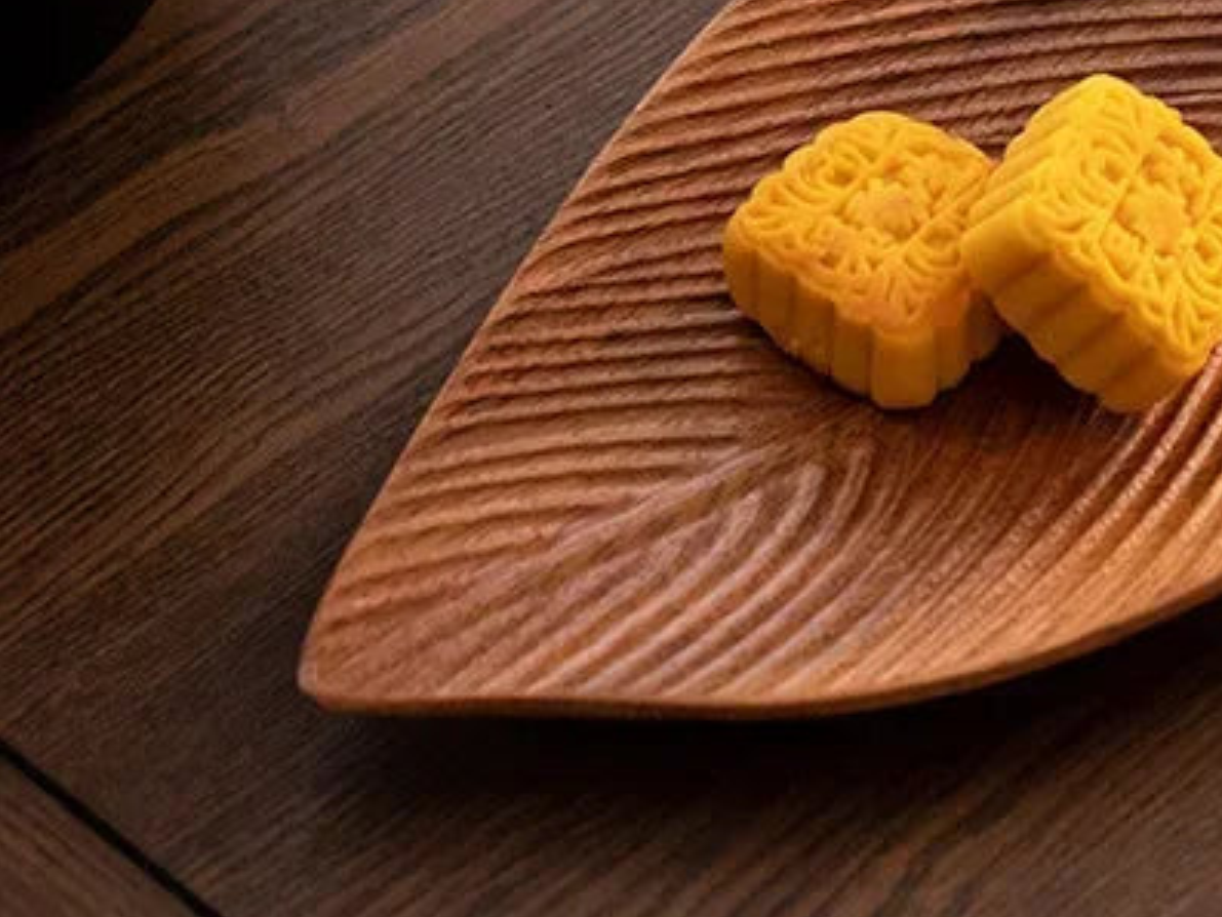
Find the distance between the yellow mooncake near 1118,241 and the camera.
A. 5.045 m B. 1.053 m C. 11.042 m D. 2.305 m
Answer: B
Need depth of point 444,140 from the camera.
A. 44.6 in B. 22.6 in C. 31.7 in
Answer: A
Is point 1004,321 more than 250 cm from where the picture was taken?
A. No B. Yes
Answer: A
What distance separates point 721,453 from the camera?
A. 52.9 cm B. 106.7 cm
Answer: B
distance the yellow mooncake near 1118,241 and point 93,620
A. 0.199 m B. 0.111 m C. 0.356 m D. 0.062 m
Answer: A
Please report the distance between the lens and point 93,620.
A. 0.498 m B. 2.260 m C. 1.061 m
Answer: C
